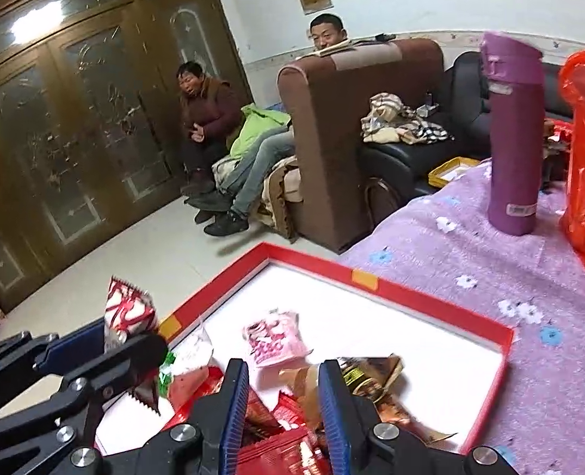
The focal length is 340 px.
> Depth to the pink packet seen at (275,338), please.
0.24 m
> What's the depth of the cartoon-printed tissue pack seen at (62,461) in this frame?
I don't see the cartoon-printed tissue pack anywhere in the frame.
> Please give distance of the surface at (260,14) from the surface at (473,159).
2.32 m
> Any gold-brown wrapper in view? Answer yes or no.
yes
